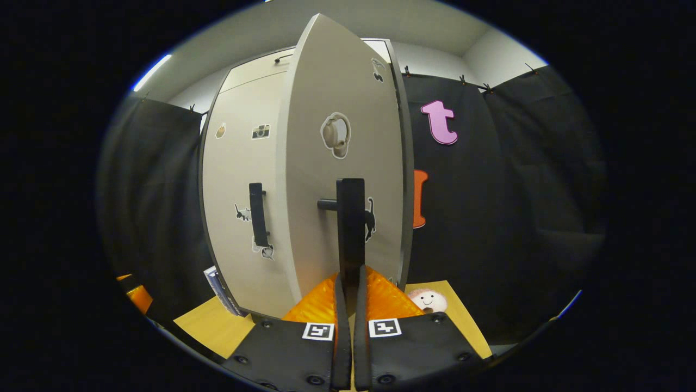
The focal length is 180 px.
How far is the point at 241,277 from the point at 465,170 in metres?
0.87

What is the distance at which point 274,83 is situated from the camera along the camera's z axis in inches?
6.63

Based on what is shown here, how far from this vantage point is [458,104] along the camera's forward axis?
24.18 inches

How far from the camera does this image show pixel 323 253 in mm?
123

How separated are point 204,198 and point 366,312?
257mm

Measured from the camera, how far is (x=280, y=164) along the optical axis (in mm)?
99

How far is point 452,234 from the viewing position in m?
0.68

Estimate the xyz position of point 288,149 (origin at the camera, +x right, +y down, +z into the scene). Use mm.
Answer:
(-37, -35, 98)

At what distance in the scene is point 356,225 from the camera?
0.380 feet

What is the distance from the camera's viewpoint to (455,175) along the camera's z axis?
2.156ft

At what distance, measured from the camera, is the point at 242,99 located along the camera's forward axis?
6.88 inches

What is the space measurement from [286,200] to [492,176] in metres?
0.93

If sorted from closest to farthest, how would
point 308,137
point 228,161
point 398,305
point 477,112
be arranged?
point 398,305, point 308,137, point 228,161, point 477,112

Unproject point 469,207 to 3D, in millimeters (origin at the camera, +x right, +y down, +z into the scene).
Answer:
(556, 39, 665)

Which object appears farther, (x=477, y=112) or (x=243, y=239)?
(x=477, y=112)

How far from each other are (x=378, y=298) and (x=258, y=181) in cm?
17.7

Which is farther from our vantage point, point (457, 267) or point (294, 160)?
point (457, 267)
